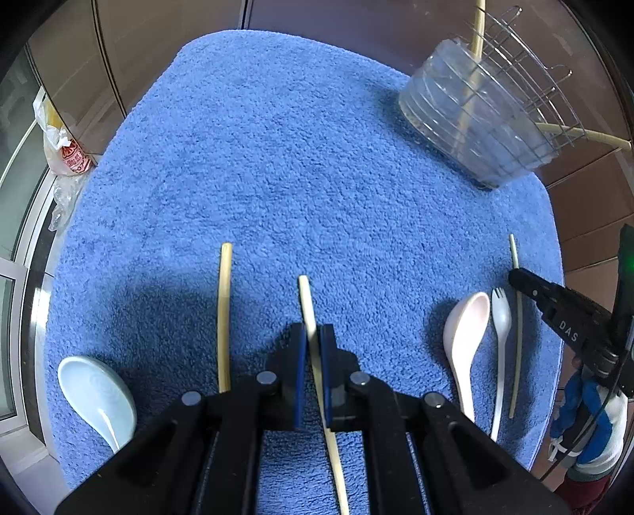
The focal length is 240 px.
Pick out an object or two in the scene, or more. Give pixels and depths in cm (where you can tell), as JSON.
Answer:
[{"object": "crinkly plastic bag", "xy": [65, 152]}, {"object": "thin chopstick", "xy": [520, 330]}, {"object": "white spork", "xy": [500, 329], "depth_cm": 15.9}, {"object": "pink spoon", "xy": [466, 337], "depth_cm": 13.3}, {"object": "loose chopstick", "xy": [224, 317], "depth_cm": 11.2}, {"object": "pale blue spoon", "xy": [97, 390]}]

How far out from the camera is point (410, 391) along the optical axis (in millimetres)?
132

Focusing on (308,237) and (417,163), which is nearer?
(308,237)

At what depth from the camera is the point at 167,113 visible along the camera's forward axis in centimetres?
12.6

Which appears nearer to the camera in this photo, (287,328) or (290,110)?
(287,328)

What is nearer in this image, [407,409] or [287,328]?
[407,409]

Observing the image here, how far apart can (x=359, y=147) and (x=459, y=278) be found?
122 millimetres

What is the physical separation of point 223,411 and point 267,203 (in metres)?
0.107

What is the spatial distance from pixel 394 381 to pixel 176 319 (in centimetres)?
12.8

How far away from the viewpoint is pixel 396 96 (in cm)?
19.0

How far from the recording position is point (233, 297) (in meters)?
0.118

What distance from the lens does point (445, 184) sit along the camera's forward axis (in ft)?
0.579

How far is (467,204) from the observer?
0.590 feet

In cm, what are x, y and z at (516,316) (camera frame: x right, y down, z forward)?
(20.0, 4.9, 17.5)

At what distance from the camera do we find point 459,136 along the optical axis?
15.3cm

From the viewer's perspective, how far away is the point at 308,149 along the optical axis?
147 mm

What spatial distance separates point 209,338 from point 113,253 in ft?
0.247

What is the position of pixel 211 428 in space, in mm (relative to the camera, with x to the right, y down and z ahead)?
(-33, 52, 60)
